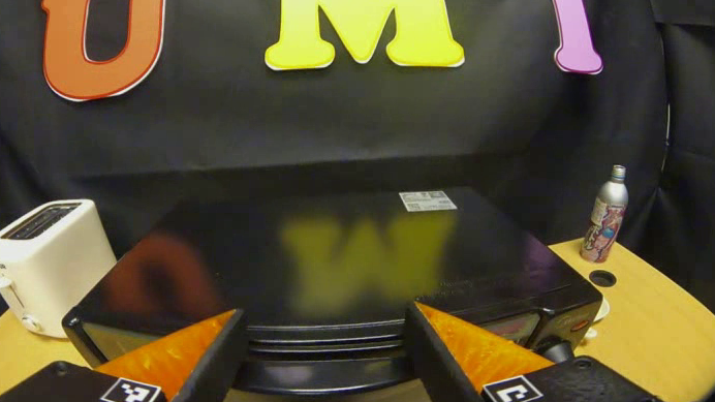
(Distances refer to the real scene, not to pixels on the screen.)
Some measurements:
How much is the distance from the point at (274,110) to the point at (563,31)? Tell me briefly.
About 61.3 cm, straight-line.
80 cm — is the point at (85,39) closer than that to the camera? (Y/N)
Y
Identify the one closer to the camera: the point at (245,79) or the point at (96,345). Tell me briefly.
The point at (96,345), by the look of it.
